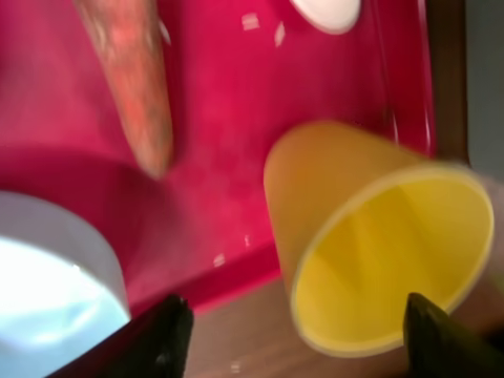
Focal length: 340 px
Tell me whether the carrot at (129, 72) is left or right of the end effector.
Left
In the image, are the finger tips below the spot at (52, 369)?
No
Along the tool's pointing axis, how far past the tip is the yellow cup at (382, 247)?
Approximately 5.3 cm
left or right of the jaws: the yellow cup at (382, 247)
Right
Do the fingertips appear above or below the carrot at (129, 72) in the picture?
Below
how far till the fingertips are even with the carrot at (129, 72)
Approximately 5.3 cm
